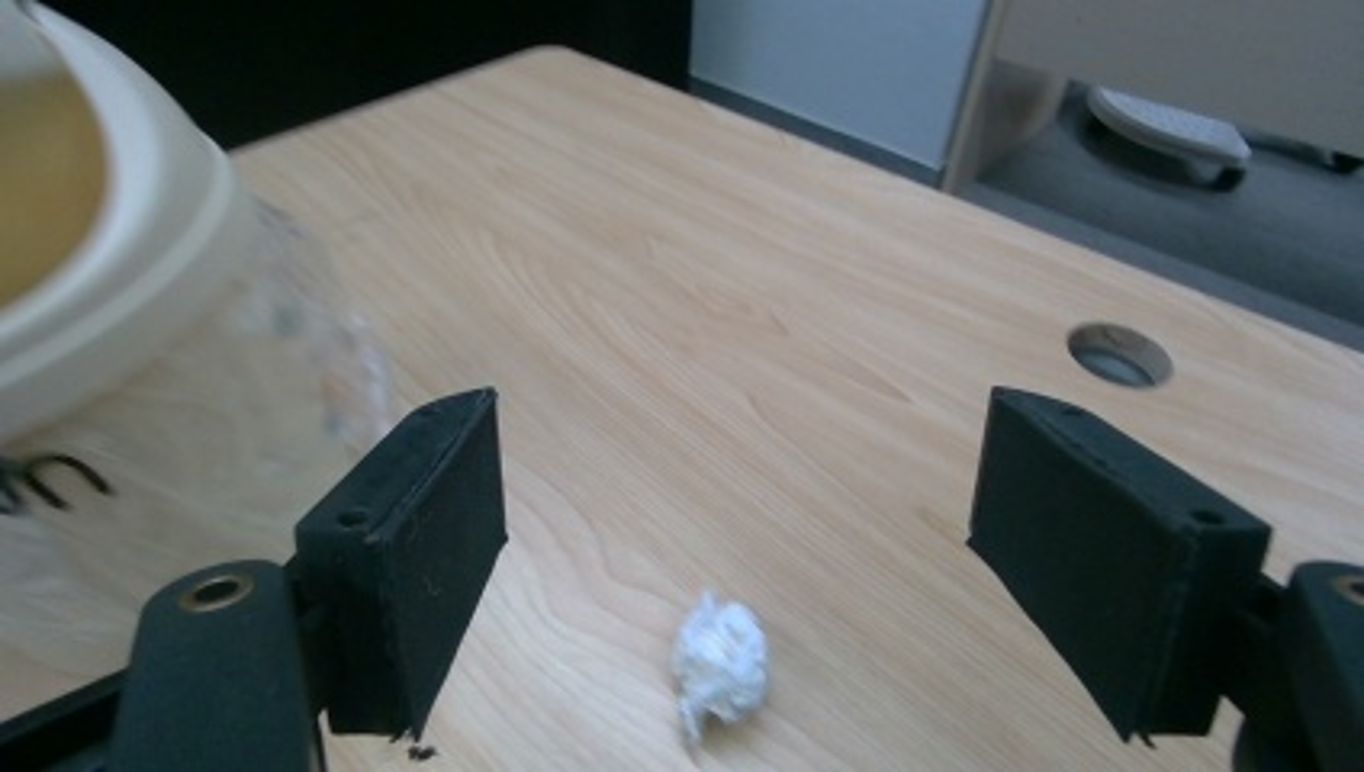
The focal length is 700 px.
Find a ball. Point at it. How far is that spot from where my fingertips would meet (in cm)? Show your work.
Where the fingertips would meet: at (736, 426), depth ≈ 11.2 cm
Ball: at (718, 657), depth ≈ 21.8 cm
Forward = object depth − fingertip depth = 21.8 − 11.2 = 10.6 cm
Right of the fingertips ≈ 0.3 cm
Down from the fingertips ≈ 7.8 cm
Distance = √(forward² + right² + down²) = √(10.6² + 0.3² + 7.8²) = 13.2 cm
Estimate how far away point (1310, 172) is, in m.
1.680
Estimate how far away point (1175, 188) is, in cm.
163.0
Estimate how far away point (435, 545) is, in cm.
7.5
